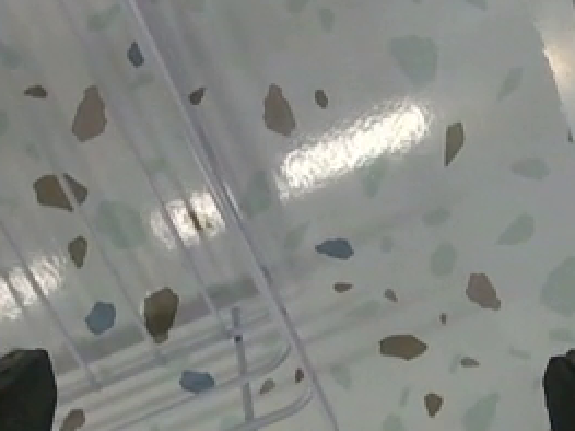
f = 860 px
How far off is pixel <490, 309> from whoever took this picture? Report lengths in metres. No need to be exact. Number only.
0.38

From the camera, how far is pixel <12, 25>? Report lengths in metres. No need to be exact. Number only.
0.33

Pixel <499, 42> is how far from pixel <3, 136>? Report lengths in metres. No need to be exact. Number only.
0.20

What's the depth to pixel <3, 136>? Report lengths in metres. No need to be exact. Number only.
0.35

How far back from the lens is pixel <243, 410>? Report lengths in metres. No need to be exact. Number only.
0.39

